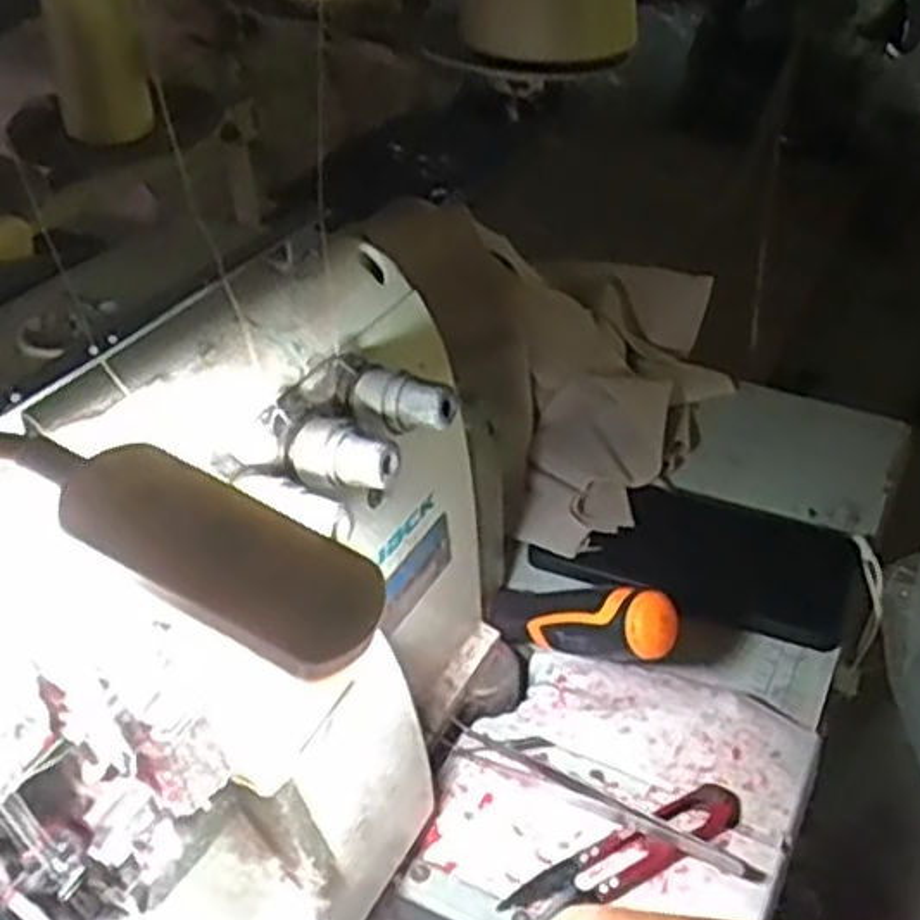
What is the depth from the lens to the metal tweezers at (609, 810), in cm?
43.4
